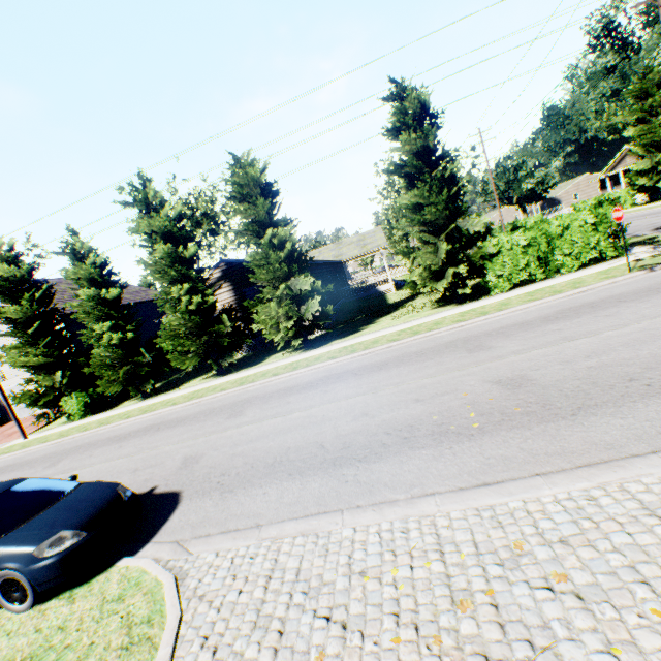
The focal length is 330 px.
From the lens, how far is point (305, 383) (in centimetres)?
1207

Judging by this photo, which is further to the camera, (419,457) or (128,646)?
(419,457)

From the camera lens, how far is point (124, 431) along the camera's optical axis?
14211 millimetres

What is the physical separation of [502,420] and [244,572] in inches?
182

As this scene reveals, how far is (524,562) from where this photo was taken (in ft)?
10.7

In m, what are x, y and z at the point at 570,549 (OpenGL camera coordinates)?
(2.34, -2.14, -3.22)

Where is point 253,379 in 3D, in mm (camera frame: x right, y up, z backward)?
(-3512, -2239, -15086)

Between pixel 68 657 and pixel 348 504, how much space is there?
147 inches

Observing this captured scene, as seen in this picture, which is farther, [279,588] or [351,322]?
[351,322]

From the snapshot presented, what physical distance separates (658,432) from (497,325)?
7094 mm

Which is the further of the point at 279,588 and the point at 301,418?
the point at 301,418

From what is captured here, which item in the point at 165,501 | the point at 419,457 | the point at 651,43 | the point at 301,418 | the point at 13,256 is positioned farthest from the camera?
the point at 651,43

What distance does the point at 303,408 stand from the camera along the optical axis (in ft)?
31.5

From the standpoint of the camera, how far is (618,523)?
3.32 m

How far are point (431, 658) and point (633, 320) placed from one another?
8775 millimetres

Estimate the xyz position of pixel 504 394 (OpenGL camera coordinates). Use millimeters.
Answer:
(3478, -1269, -6605)

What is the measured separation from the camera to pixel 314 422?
27.3 ft

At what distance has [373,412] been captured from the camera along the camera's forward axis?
7766 mm

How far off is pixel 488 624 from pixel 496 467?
219 centimetres

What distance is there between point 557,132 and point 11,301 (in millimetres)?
103321

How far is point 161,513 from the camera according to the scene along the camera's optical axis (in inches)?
257

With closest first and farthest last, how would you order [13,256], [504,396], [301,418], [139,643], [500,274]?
[139,643], [504,396], [301,418], [500,274], [13,256]

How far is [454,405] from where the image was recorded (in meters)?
6.82
